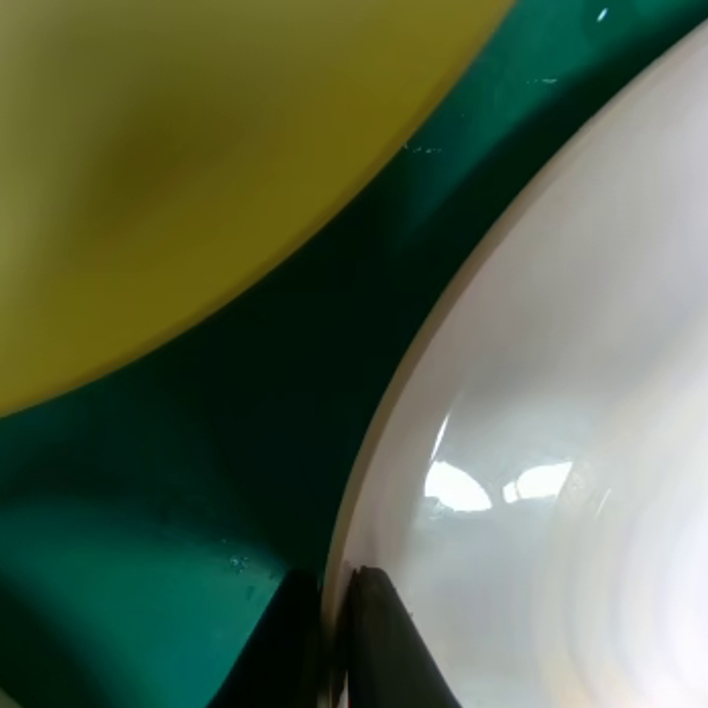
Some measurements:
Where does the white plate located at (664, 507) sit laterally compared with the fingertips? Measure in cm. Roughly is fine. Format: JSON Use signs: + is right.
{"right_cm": 5}
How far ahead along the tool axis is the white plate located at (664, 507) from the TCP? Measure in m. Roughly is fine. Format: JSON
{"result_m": 0.01}
